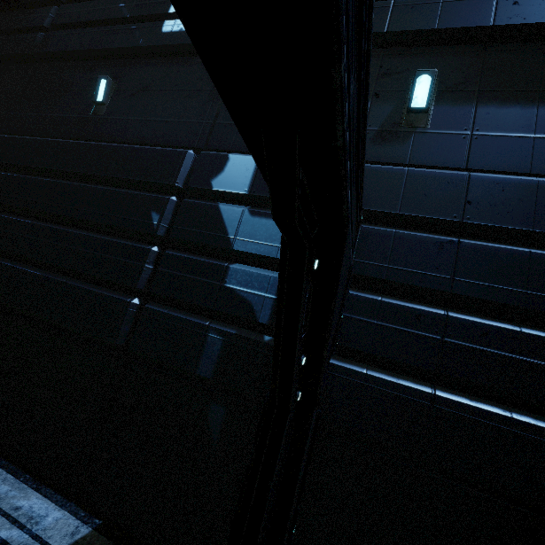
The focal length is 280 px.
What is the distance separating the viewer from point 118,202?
5270 mm

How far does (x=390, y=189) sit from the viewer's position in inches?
155

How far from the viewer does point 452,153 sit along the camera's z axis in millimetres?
4039

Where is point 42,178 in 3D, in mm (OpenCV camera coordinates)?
(-4880, -1989, 6075)

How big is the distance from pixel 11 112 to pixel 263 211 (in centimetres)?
793

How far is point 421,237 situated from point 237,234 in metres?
2.59

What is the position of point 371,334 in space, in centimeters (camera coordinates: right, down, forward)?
(124, 77, 352)

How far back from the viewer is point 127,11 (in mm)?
6799

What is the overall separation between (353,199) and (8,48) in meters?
11.0

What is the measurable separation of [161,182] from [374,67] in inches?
164

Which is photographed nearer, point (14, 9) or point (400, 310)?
point (400, 310)

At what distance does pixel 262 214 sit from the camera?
14.4 feet

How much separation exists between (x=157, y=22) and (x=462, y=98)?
656 cm

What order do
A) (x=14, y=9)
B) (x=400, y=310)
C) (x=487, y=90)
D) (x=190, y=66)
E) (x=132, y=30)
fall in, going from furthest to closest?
1. (x=14, y=9)
2. (x=132, y=30)
3. (x=190, y=66)
4. (x=487, y=90)
5. (x=400, y=310)

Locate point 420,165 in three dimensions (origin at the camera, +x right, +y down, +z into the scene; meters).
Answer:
(2.18, -1.58, 4.14)

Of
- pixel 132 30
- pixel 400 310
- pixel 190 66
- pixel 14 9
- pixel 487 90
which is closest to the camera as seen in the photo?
pixel 400 310

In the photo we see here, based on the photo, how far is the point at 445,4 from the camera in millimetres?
4463

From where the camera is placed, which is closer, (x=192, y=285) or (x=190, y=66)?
(x=192, y=285)

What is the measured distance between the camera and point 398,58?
15.4 ft

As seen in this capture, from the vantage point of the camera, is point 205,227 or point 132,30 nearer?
point 205,227

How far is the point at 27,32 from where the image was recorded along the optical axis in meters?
7.99

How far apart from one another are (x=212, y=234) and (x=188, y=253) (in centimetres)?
53

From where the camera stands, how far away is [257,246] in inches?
168
